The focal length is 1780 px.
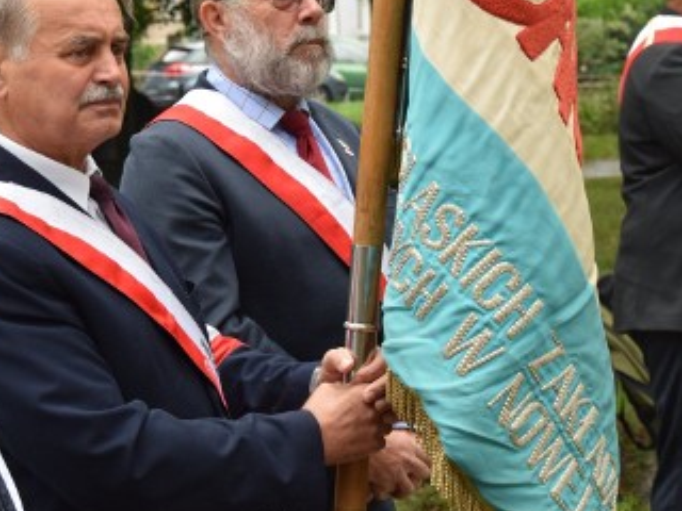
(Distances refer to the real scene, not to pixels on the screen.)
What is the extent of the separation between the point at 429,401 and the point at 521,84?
0.61 m

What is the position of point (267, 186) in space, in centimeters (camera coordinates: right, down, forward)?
(-16, -15, 386)

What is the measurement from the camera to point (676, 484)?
5.45m

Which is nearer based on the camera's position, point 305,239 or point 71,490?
point 71,490

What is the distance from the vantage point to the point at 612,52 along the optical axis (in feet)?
118

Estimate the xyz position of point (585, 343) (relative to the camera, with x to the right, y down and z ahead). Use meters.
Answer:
(0.45, 0.16, 3.34)

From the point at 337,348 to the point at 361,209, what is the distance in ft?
1.48

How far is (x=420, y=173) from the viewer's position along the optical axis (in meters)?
3.27

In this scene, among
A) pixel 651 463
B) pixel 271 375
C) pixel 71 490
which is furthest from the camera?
pixel 651 463

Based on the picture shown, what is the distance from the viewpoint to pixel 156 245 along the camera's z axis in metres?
3.42

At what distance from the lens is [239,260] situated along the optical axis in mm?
3859

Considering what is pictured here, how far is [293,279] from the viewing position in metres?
3.87

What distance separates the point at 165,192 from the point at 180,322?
2.04 feet

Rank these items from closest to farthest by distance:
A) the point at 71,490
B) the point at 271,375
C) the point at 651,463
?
the point at 71,490 → the point at 271,375 → the point at 651,463

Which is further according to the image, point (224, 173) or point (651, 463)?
point (651, 463)

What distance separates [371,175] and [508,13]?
0.39 metres

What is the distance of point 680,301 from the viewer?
17.4 ft

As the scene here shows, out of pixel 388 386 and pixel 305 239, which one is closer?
pixel 388 386

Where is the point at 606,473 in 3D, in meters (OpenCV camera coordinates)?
(0.50, 0.41, 3.41)

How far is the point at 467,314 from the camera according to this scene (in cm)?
322

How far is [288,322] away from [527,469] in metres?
0.84

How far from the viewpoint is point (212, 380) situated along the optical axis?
3336 millimetres

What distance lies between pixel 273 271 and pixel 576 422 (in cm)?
84
